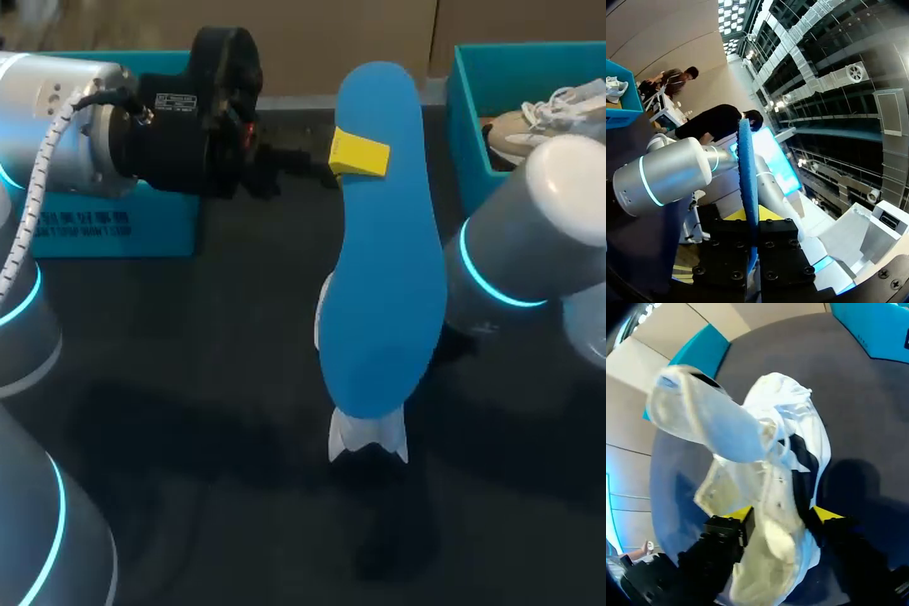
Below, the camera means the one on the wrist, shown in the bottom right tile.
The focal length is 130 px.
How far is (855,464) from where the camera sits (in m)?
0.134

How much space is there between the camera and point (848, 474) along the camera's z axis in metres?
0.137

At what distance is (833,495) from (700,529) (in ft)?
0.974

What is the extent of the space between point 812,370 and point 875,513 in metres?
0.249

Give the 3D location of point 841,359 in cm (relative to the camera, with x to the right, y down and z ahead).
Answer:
(14.4, -18.3, 16.4)

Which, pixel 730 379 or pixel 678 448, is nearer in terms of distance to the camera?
pixel 730 379

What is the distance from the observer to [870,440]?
4.99 inches

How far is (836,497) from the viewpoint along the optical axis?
140mm

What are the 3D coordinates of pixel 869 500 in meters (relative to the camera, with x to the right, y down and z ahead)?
(0.137, 0.058, 0.114)

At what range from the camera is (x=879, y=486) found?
0.110 meters

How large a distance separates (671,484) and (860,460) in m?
0.502

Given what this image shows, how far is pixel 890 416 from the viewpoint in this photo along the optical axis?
11.1 centimetres

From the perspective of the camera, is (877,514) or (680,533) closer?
(877,514)

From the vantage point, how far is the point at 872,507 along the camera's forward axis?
0.362ft

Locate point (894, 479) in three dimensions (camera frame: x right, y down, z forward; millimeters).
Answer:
(171, 32, 99)

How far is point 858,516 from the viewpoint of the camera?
0.118m

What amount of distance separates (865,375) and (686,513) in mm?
505

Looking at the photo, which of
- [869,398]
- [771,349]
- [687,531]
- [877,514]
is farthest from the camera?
[687,531]

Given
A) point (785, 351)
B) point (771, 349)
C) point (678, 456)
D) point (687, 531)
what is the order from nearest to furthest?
1. point (785, 351)
2. point (771, 349)
3. point (687, 531)
4. point (678, 456)

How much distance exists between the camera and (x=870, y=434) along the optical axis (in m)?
0.127

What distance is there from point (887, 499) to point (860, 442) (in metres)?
0.087

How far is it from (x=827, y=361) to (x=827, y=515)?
0.254m

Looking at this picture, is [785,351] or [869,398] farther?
[785,351]
